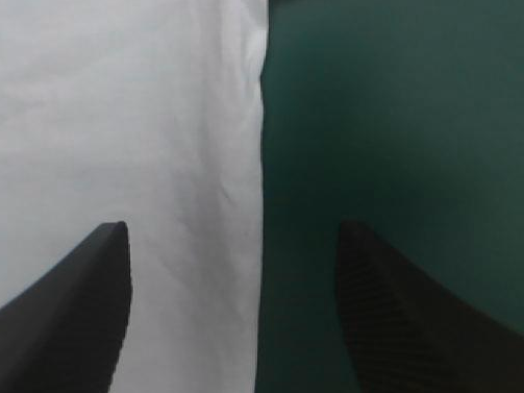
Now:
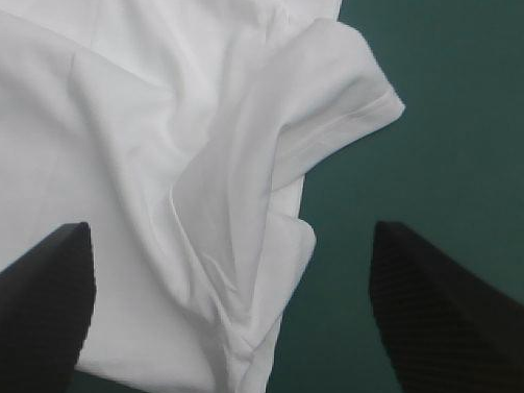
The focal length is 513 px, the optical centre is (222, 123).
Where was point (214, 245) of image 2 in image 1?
out of view
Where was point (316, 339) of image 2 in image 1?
out of view
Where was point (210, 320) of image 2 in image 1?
out of view
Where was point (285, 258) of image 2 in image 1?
out of view
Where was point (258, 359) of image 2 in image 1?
out of view
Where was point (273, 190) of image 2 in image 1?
out of view
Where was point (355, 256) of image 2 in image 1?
out of view
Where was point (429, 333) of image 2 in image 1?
on the gripper
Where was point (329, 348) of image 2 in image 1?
out of view
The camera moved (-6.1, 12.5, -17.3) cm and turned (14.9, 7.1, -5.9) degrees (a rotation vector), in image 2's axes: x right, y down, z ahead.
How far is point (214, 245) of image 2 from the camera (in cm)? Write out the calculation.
Same point in image 1: out of view, so can't triangulate
Depth ≈ 26.8 cm
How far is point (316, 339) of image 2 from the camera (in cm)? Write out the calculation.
Same point in image 1: out of view, so can't triangulate
Depth ≈ 29.7 cm
